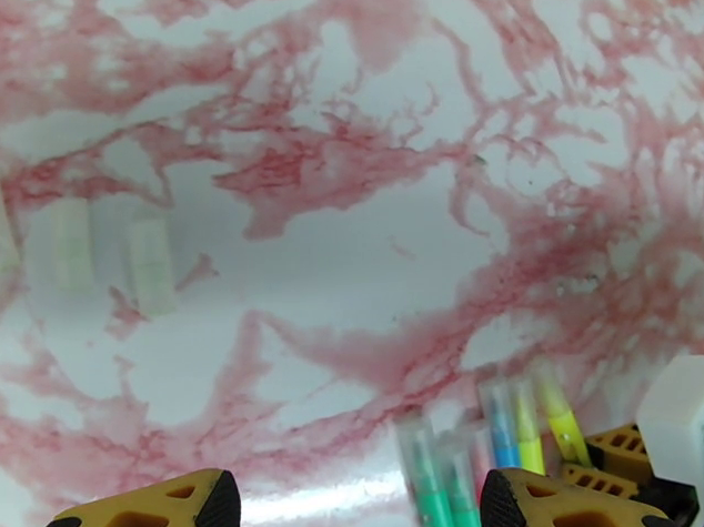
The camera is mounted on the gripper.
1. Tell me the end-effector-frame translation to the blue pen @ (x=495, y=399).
In the end effector's own frame, reaching the blue pen @ (x=495, y=399) takes a move of 0.065 meters to the right, 0.077 meters down and 0.106 meters forward.
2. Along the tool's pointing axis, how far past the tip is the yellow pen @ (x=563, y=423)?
0.111 meters forward.
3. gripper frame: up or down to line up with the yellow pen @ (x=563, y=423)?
To aim directly at the yellow pen @ (x=563, y=423), the end effector must shift, in its own frame, down.
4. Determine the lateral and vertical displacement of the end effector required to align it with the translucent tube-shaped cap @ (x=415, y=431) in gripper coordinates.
The gripper should go 0.024 meters to the right and 0.084 meters down.
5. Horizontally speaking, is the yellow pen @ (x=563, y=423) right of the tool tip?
yes
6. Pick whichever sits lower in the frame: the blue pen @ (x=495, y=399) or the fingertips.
In the frame, the fingertips appear lower than the blue pen @ (x=495, y=399).
